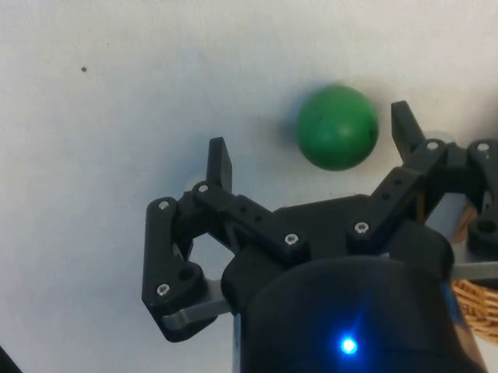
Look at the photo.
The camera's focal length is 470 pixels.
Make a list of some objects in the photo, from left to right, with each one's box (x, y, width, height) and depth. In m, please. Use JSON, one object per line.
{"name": "green ball", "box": [296, 85, 82, 85], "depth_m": 0.224}
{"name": "brown wicker basket", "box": [453, 207, 45, 138], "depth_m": 0.279}

